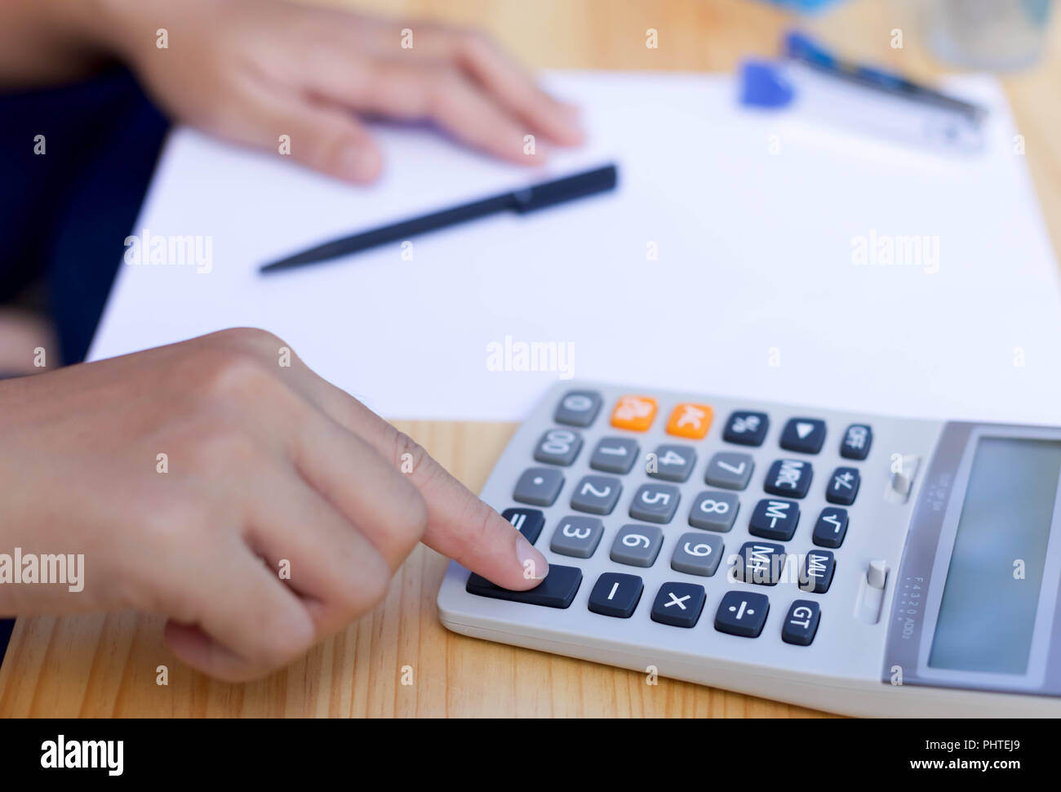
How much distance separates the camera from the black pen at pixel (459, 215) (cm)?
About 58.8cm from the camera.
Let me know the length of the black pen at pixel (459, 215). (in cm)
Probably 13.4cm.
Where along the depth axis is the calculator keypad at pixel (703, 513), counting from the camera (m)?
Its depth is about 0.442m.
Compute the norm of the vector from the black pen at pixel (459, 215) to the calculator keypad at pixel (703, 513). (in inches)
~7.5in
